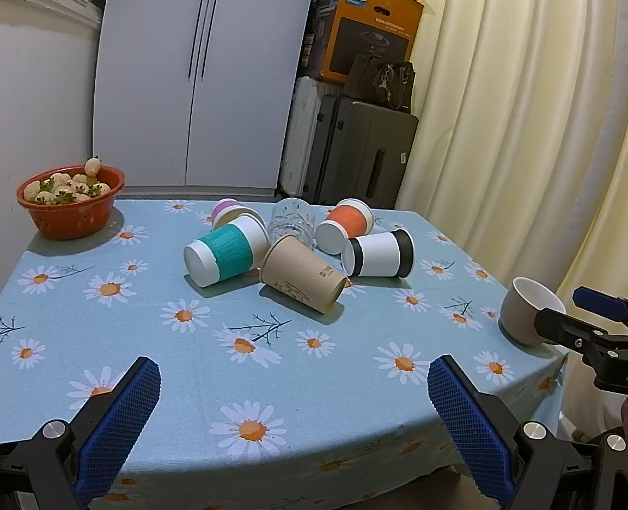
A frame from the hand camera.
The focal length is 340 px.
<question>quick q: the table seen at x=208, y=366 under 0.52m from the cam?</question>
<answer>yep</answer>
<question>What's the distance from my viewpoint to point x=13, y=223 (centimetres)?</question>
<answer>Roughly 67.7cm from the viewpoint.</answer>
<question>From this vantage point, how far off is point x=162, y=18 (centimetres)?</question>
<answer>It's 115.5cm away.</answer>
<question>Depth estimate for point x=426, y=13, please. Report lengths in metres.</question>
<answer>Its depth is about 1.241m.</answer>
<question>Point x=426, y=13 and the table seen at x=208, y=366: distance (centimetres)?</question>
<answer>approx 170.7cm</answer>
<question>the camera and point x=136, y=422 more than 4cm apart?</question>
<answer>yep</answer>
